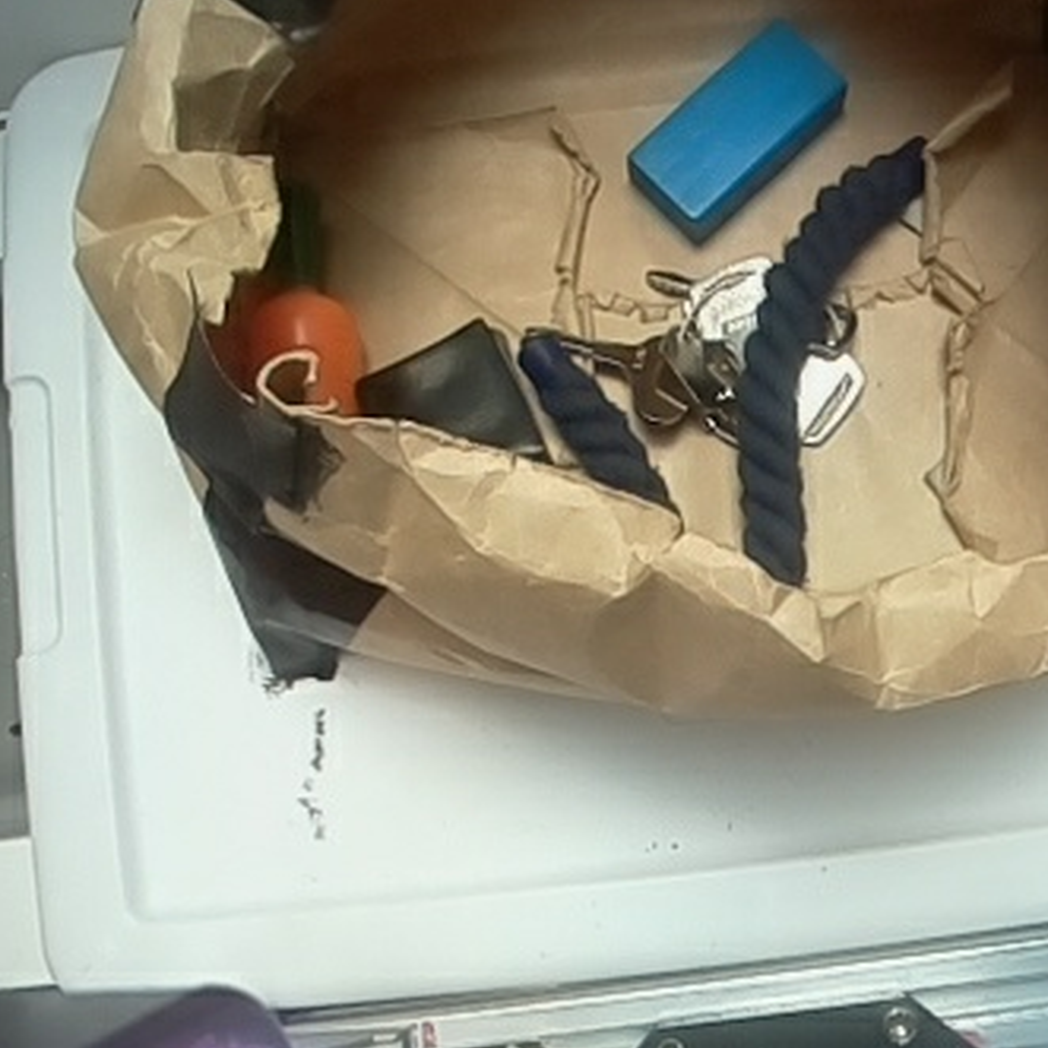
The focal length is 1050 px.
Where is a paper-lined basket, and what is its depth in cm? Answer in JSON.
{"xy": [976, 622], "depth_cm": 19.6}
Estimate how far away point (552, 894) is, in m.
0.289
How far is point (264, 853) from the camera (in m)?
0.292
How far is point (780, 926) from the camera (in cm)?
28.8
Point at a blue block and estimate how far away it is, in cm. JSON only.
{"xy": [736, 128], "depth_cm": 29.5}
